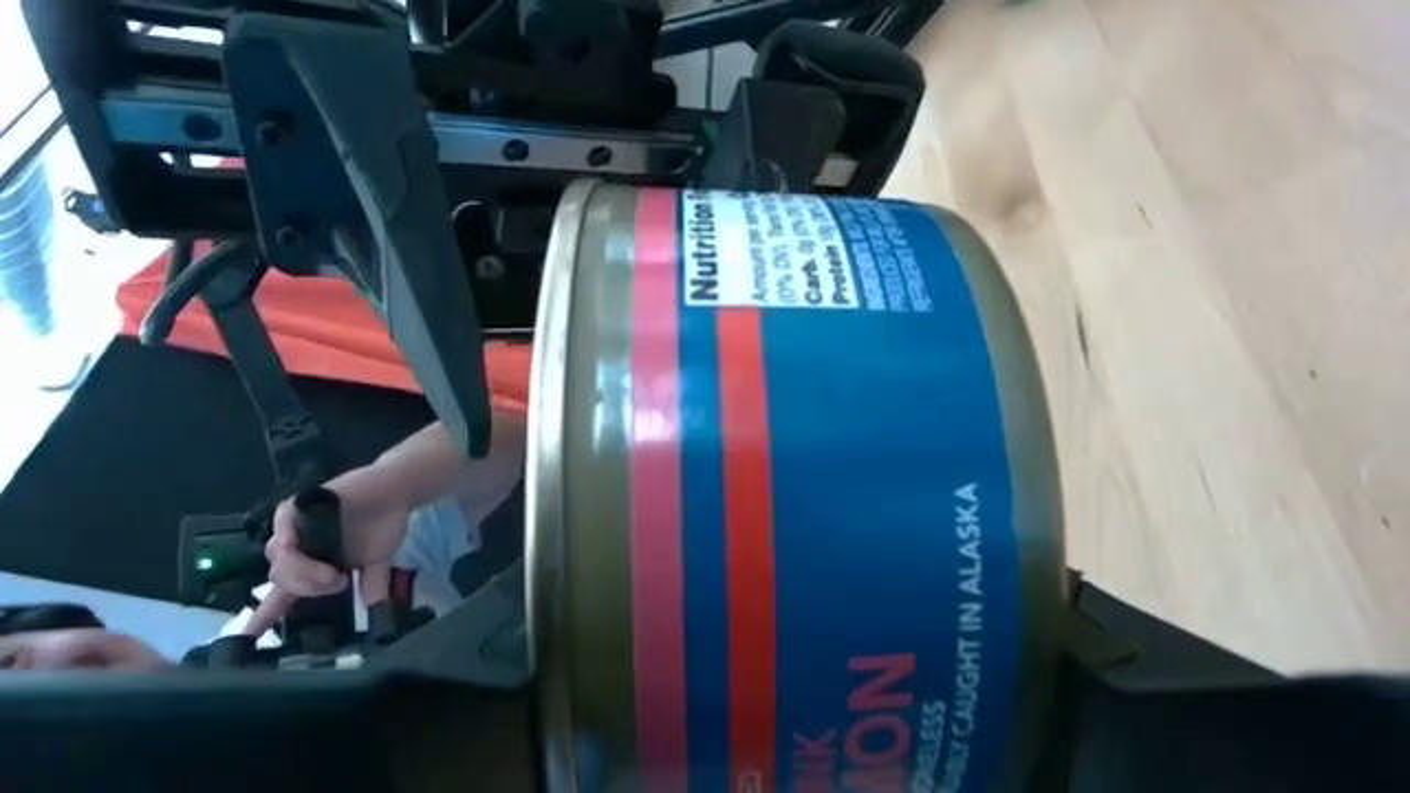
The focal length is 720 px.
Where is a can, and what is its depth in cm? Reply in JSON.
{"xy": [796, 584], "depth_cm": 6.4}
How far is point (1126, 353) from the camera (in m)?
0.28
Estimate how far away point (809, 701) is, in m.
0.07
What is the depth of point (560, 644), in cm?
6.1
